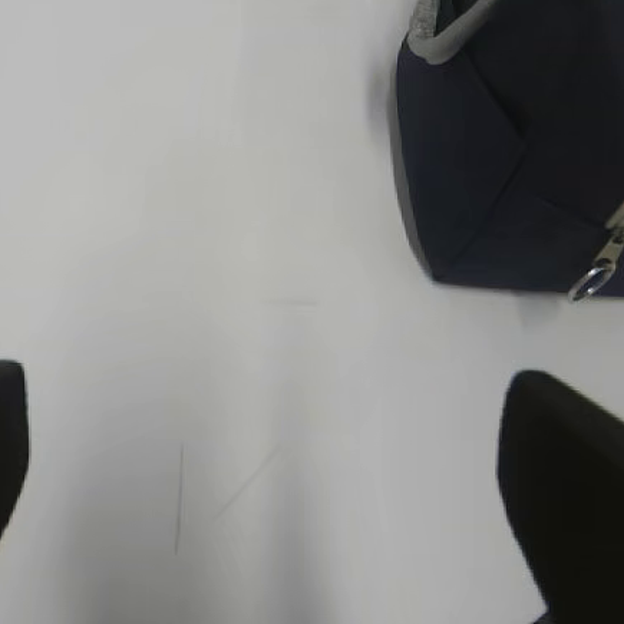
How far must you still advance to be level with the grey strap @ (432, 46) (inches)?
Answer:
Estimated 12.7 in.
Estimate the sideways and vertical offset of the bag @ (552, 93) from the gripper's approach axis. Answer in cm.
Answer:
To line the gripper up with the bag @ (552, 93) in its own frame, it should move 13.2 cm right and 2.5 cm up.
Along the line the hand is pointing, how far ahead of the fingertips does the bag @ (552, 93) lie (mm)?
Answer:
232 mm.
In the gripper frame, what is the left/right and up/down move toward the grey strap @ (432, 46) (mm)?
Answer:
The sideways and vertical offset from the gripper's axis to the grey strap @ (432, 46) is 96 mm right and 39 mm up.
